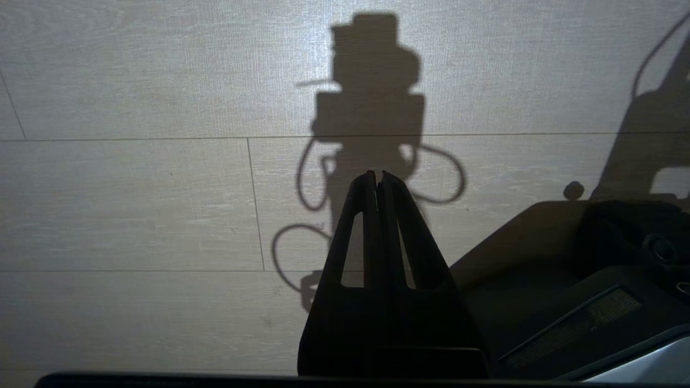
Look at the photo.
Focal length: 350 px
distance camera to point (525, 191): 45.6 cm
Euclidean point (588, 107)–point (322, 99): 31.9 cm
camera depth of point (534, 276): 47.4 cm
depth at point (322, 99): 41.5 cm
distance from point (257, 192) to point (534, 276): 39.0 cm
